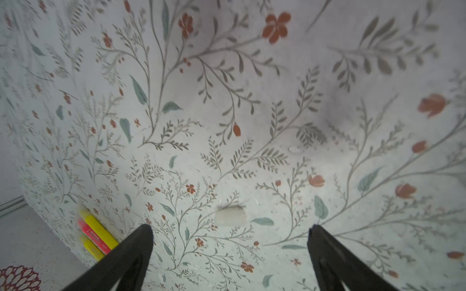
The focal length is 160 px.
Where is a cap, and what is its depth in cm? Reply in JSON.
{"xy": [229, 216], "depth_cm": 19.3}
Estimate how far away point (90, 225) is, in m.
0.362
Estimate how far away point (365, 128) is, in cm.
11.2
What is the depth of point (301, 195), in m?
0.149
